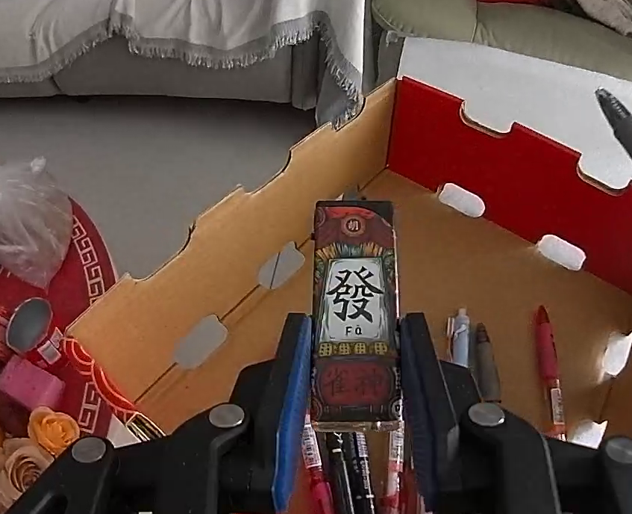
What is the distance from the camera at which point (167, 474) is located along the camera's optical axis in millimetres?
66

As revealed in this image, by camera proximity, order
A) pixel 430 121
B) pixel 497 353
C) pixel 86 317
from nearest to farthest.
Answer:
pixel 86 317, pixel 497 353, pixel 430 121

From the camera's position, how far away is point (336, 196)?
0.33m

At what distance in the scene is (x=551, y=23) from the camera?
89.8cm

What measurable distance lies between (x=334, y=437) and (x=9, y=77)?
148.0 centimetres

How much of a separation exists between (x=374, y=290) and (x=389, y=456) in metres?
0.14

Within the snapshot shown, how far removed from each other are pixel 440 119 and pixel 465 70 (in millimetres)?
256

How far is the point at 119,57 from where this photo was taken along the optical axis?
106.1 cm

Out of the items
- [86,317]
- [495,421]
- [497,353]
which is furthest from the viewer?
[497,353]

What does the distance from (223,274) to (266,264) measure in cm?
4.1

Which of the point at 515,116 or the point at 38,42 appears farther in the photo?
the point at 38,42

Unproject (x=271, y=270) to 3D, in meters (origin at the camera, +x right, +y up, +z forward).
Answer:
(-0.029, -0.009, 0.299)

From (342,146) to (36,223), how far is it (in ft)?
1.36

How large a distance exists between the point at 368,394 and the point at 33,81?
1.47 metres

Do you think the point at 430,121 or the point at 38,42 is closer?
the point at 430,121

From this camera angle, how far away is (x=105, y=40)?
1.03 m

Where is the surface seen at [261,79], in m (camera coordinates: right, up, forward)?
(-0.143, 0.443, 1.091)

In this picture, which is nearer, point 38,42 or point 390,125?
point 390,125

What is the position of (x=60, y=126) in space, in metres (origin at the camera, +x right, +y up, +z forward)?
(-0.808, 0.383, 1.231)

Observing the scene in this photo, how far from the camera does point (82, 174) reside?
1.10m

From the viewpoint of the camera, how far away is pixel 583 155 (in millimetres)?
407

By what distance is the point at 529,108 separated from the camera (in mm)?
459

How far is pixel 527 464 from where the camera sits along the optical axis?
0.06m
